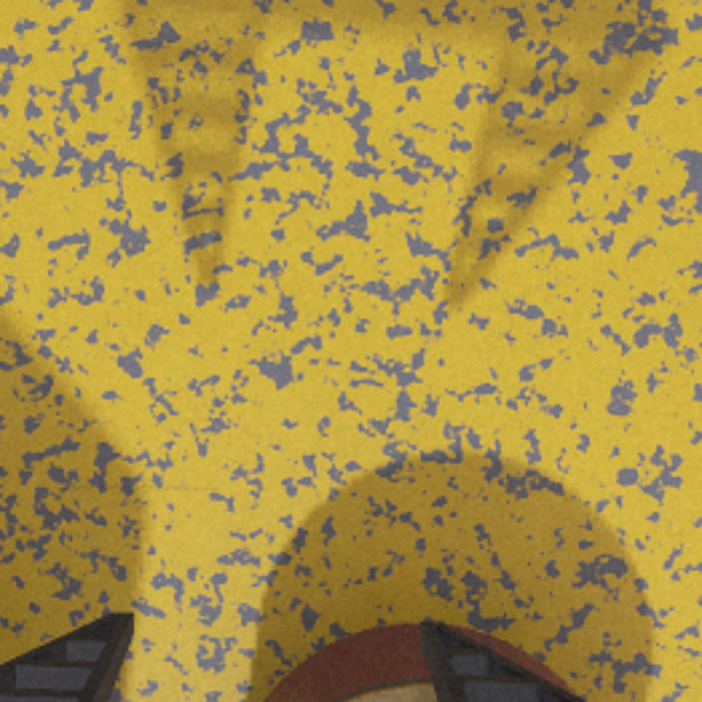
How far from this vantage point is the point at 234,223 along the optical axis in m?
0.179

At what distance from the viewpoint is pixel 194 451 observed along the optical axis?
7.28 inches

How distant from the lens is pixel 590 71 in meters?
0.178

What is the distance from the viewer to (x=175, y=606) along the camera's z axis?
0.189 m

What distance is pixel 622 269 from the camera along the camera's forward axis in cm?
18.3

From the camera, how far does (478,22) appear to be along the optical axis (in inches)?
6.93

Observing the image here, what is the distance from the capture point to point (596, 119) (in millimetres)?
179

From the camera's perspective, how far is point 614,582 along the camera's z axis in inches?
7.52

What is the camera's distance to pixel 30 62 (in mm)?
174
